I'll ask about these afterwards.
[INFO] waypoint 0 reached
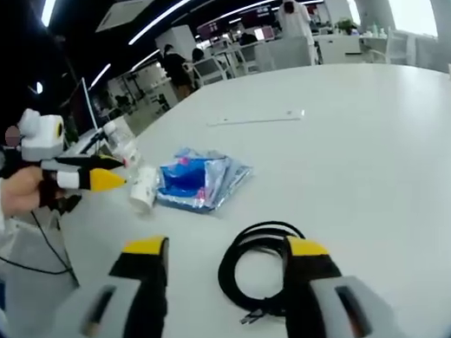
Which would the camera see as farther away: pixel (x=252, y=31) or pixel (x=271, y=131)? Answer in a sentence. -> Pixel (x=252, y=31) lies farther out.
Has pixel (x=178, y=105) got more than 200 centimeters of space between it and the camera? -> No.
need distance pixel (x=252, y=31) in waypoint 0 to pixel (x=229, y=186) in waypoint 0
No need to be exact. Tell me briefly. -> 334 centimeters or so.
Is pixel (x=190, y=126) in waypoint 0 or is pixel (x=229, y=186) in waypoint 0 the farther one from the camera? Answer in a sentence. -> The more distant is pixel (x=190, y=126) in waypoint 0.
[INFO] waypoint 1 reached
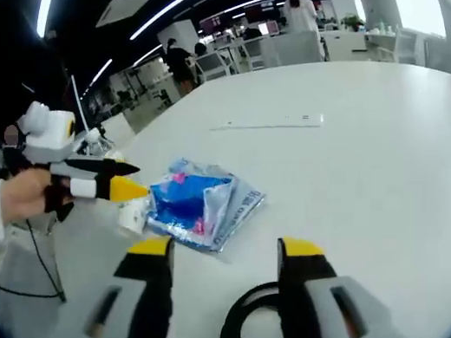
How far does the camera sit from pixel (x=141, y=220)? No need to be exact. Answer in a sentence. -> The depth is 27 centimeters.
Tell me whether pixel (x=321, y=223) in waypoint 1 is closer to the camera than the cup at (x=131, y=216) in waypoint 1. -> Yes.
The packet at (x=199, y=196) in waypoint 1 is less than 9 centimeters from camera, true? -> No.
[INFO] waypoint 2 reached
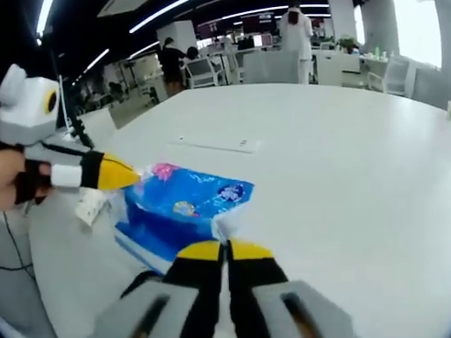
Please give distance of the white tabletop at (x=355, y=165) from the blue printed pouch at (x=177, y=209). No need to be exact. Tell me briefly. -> Close to 33 centimeters.
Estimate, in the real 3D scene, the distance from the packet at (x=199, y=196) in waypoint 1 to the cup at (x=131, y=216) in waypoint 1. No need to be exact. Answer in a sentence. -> The distance is about 13 centimeters.
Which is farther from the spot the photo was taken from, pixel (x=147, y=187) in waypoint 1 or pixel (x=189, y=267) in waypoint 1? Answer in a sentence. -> I'd go with pixel (x=147, y=187) in waypoint 1.
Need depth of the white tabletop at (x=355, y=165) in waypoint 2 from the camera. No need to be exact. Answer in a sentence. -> It's roughly 29 centimeters from the lens.
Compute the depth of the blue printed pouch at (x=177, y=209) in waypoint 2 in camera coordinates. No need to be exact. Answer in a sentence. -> It's about 14 centimeters away.
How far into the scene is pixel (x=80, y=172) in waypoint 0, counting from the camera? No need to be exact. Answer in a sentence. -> I'd say 17 centimeters.
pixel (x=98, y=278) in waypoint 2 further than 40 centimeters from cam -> No.
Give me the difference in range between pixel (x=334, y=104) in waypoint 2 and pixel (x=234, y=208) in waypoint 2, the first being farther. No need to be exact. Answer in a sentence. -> Pixel (x=334, y=104) in waypoint 2 is 39 centimeters farther back.
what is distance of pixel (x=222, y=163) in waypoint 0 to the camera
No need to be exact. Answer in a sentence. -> It's roughly 31 centimeters from the lens.
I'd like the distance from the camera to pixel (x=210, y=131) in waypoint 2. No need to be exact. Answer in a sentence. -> I'd estimate 53 centimeters.
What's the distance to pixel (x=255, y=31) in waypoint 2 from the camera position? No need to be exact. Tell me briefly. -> About 245 centimeters.
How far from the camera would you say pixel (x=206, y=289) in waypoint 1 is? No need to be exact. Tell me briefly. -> Looks like 18 centimeters.
